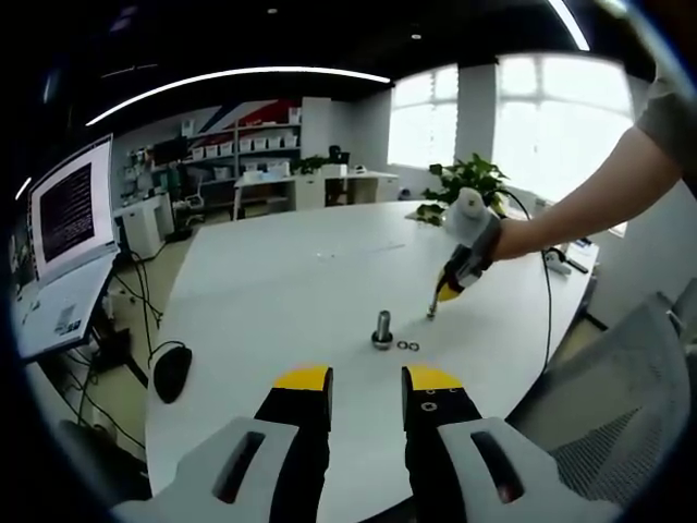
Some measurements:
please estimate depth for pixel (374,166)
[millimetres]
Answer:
4692 mm
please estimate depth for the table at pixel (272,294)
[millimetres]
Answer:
486 mm
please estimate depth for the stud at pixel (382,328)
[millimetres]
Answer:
352 mm
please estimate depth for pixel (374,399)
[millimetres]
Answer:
277 mm
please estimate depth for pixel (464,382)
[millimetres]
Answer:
295 mm
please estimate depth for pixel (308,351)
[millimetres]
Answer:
351 mm
